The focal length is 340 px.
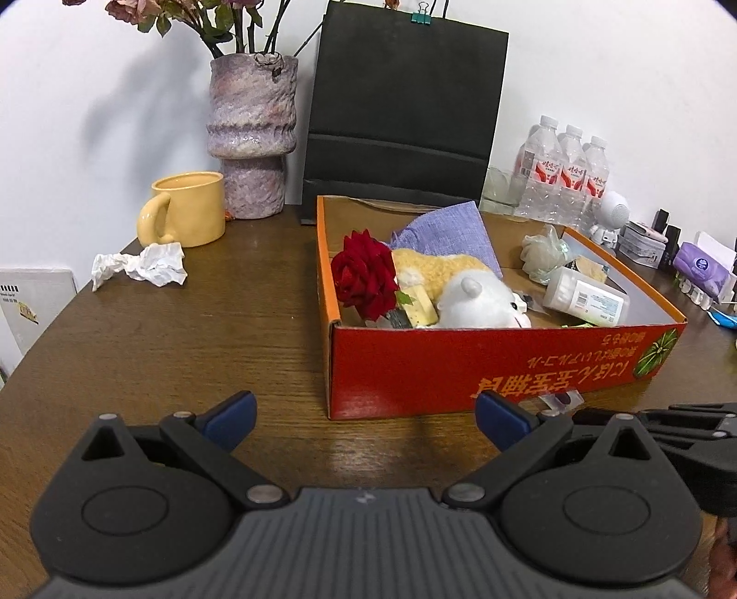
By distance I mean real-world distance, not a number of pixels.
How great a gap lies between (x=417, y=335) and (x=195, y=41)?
1.993 ft

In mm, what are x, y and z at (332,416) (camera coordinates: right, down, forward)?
(-21, 64, 197)

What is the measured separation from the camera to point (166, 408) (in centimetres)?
18.6

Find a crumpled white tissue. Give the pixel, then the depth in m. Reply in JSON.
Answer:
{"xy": [141, 266], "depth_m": 0.301}

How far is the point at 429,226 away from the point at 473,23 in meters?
0.416

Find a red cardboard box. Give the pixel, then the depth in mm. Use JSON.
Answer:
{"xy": [484, 364], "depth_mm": 184}

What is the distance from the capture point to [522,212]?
55.6cm

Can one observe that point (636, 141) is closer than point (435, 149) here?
No

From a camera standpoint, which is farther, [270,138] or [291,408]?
[270,138]

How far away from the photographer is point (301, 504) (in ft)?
0.183

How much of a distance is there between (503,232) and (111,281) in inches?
18.04

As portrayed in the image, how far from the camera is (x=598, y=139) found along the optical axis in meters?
0.493

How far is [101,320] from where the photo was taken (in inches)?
9.60

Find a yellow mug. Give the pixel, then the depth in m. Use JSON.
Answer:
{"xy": [184, 216], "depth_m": 0.353}

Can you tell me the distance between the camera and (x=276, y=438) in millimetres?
183

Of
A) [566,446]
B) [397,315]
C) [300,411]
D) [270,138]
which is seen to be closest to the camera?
[566,446]

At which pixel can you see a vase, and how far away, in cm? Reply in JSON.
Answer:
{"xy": [251, 138], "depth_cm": 39.5}

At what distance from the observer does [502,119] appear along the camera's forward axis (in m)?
0.513

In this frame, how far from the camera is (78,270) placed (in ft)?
1.945

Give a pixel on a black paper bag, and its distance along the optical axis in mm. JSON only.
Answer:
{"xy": [400, 120], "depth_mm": 411}

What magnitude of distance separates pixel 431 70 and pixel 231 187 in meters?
0.325

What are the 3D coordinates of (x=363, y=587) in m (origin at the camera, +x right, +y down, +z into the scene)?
(-0.001, 0.039, 0.037)
